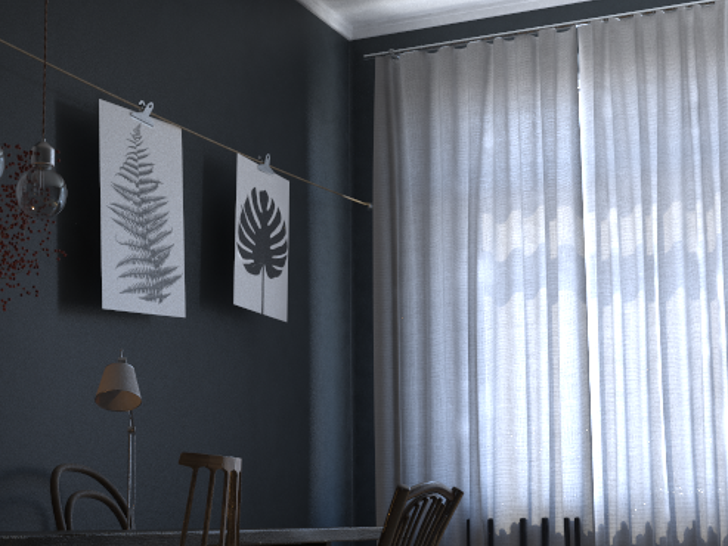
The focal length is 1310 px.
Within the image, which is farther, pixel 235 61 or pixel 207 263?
pixel 235 61

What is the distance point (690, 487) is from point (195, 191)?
2.19 meters

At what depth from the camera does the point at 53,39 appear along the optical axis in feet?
13.6

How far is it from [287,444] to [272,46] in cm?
163

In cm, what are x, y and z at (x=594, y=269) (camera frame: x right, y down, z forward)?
(93, -1, 527)

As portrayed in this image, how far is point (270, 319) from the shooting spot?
5234 mm

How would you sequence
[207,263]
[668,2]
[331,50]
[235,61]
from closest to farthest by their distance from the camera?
[207,263]
[235,61]
[668,2]
[331,50]

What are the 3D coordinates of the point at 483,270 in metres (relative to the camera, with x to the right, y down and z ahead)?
(0.51, -0.01, 5.52)

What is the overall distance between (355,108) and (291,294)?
1.10 meters

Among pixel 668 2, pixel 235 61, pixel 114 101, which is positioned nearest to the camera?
pixel 114 101

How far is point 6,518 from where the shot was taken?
3.73 m

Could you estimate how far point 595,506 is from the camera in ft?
16.7

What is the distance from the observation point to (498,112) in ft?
18.2

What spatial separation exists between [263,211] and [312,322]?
0.71m

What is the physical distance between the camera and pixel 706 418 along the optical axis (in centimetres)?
497

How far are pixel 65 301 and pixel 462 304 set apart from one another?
1.98 meters

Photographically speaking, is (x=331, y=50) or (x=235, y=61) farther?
(x=331, y=50)

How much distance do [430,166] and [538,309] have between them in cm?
81

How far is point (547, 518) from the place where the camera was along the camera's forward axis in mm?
5210

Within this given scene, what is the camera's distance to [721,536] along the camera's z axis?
4823 mm

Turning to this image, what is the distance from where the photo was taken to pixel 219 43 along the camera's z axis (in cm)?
507

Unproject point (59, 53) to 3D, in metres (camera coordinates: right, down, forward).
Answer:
(-0.94, -0.68, 4.17)
